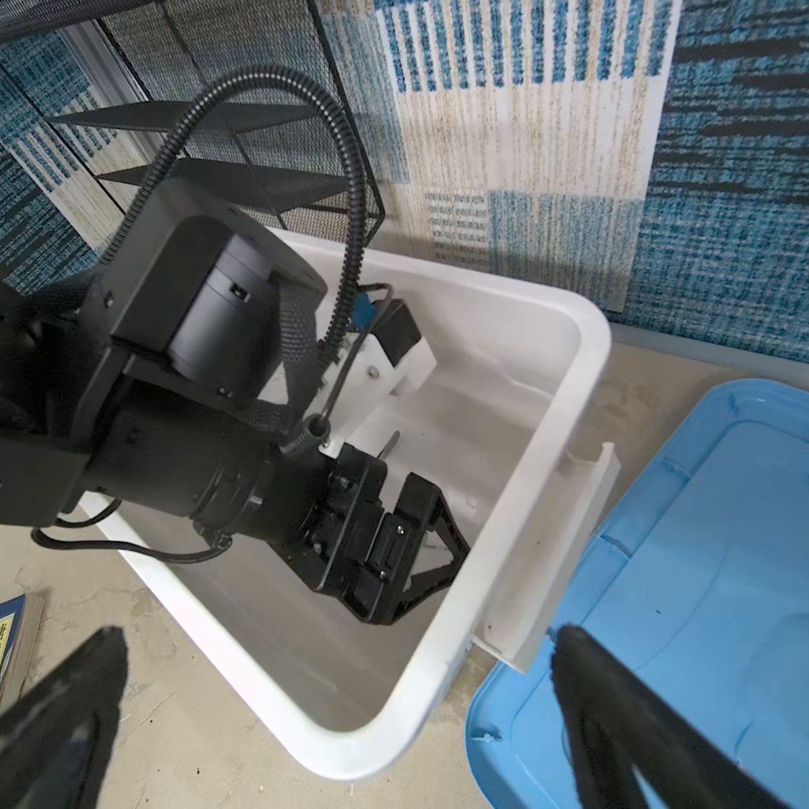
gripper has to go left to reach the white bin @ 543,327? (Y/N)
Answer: N
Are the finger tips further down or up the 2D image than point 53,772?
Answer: In the 2D image, the finger tips appear further up.
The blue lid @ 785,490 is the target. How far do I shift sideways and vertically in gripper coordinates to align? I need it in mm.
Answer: It's 299 mm to the right and 100 mm down in the gripper's frame.
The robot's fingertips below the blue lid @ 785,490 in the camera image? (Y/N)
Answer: Y.
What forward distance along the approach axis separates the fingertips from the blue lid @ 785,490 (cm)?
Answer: Something like 18.0 cm.
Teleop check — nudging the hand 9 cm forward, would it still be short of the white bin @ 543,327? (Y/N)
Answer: Y
